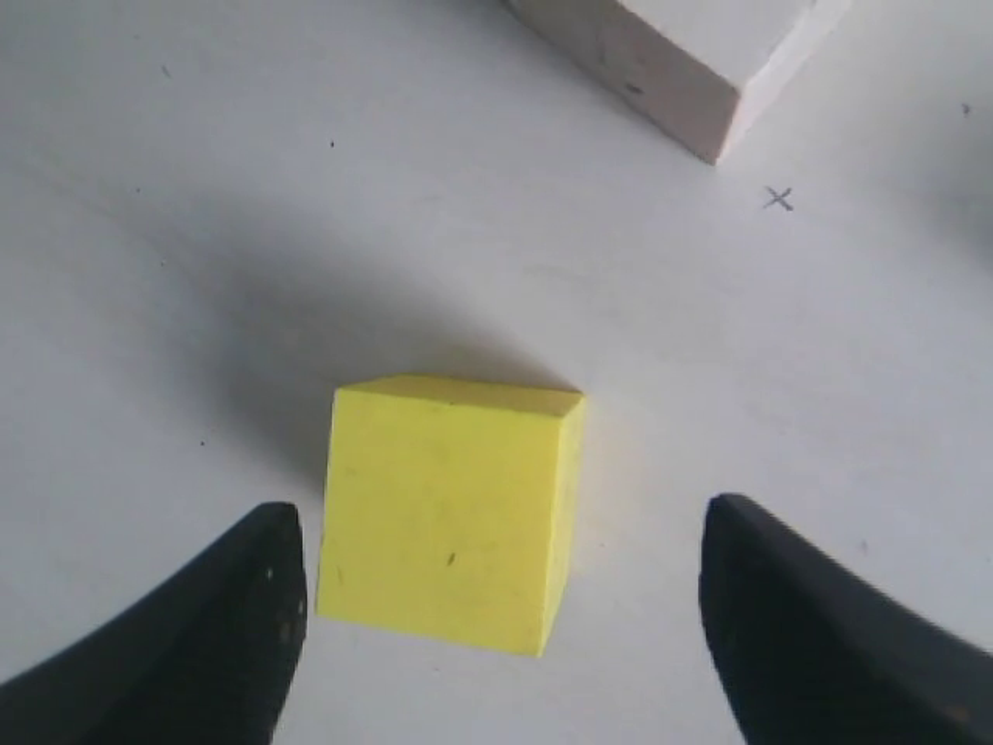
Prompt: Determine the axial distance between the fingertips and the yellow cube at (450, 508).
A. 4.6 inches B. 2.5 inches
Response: B.

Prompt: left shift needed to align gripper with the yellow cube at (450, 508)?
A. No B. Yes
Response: B.

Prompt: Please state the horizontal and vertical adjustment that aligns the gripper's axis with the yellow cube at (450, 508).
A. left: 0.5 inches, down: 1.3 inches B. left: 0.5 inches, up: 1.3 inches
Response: A.

